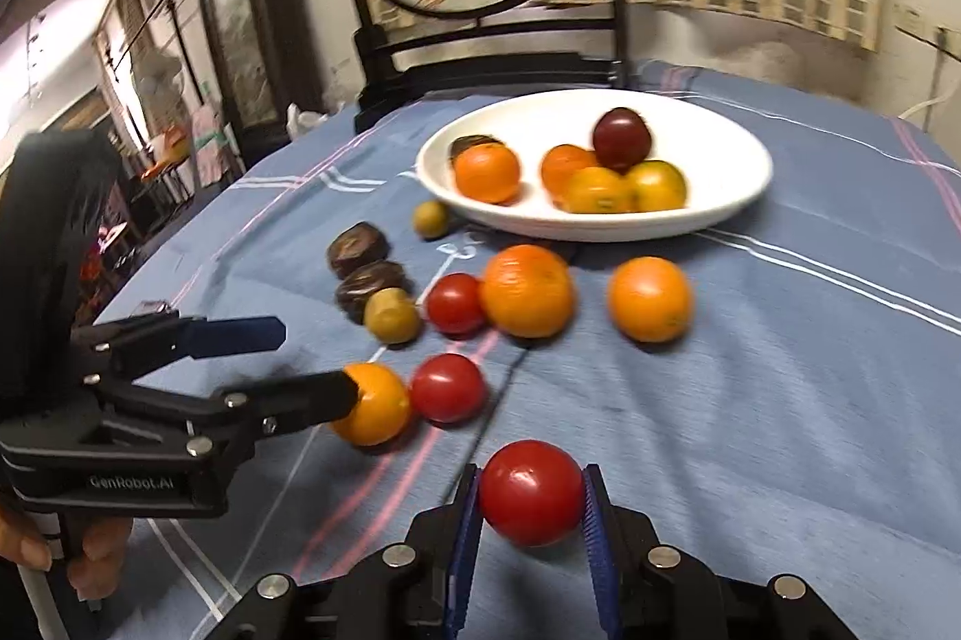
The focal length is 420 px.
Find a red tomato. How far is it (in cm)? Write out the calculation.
Location: (531, 492)
Edges: (479, 493), (584, 493)
Size in pixels = 584 - 479 = 105 px
Real size ~ 2.7 cm
Depth = focal length * real size / size in pixels = 420 * 2.7 / 105 = 10.8 cm
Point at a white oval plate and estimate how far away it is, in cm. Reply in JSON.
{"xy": [737, 136], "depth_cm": 26.9}
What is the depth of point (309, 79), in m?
1.17
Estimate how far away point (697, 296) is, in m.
0.20
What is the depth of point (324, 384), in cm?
13.2
